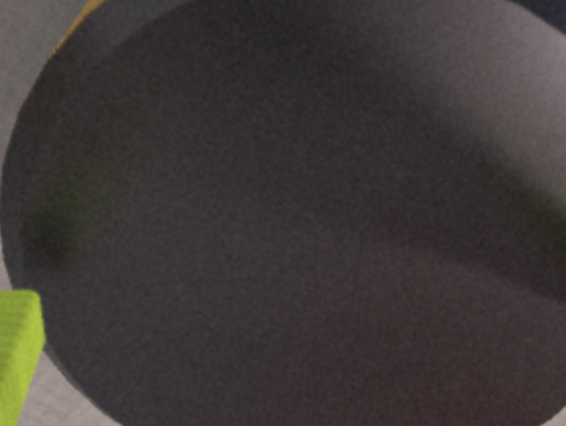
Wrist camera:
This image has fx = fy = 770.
Q1. Looking at this photo, what's the depth of the surface at x=6, y=232, in cm? Just the number.
A1. 9.6

Q2. how far between the can at pixel x=335, y=189 and the surface at x=232, y=111
Report lengths in cm. Just the number.
A2. 1.5

Q3. Along the viewing direction, how far away is the surface at x=456, y=24, in cm? Just the number.
A3. 8.1

Q4. What's the as-the-crow-flies distance from the surface at x=187, y=92 to the surface at x=456, y=24, in cm? Just the number.
A4. 3.0

Q5. The can at pixel x=335, y=189 is how far from the camera, in cm? Just the number.
A5. 9.1

Q6. How far from the camera would you say the surface at x=232, y=111 is, in cm? Just the number.
A6. 8.5

Q7. i need the depth for the surface at x=287, y=193
Report lengths in cm. Just the number.
A7. 9.1

